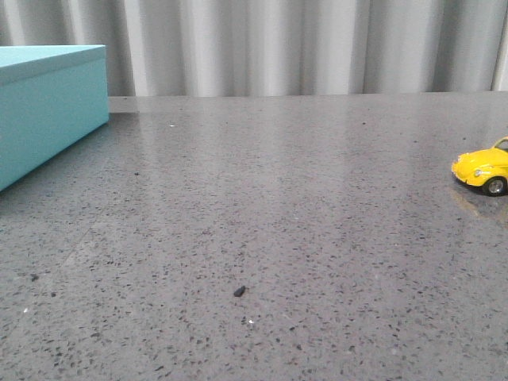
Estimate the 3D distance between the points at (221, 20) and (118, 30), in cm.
23.1
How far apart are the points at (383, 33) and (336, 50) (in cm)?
11.8
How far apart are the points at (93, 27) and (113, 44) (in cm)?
7.7
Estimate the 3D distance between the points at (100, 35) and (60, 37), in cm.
11.0
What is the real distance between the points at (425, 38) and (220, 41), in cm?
36.2
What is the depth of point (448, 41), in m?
0.759
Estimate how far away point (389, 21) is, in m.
0.726
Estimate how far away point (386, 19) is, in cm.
73.1
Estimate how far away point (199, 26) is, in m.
0.681
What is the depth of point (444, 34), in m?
0.767
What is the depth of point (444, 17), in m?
0.761
